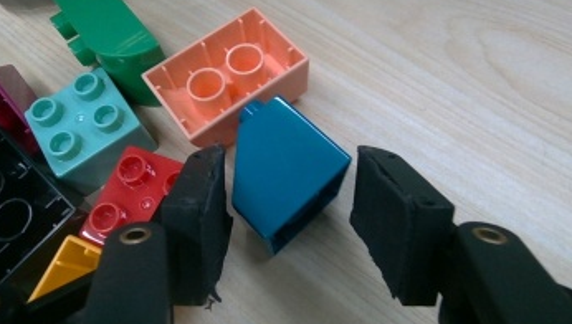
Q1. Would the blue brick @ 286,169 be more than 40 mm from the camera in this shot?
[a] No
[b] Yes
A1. b

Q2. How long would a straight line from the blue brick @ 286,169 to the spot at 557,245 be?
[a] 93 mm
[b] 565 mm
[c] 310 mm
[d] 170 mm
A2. a

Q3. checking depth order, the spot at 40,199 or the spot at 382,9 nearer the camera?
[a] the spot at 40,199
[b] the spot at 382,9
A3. a

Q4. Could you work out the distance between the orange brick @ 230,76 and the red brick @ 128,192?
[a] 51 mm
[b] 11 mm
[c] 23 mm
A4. a

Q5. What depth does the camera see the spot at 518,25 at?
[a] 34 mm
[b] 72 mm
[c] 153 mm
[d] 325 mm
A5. c

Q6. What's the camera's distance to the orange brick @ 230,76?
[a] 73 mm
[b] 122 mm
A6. b

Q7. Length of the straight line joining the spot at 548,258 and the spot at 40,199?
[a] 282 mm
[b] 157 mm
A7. b

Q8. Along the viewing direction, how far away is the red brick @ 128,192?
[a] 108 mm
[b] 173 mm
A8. a

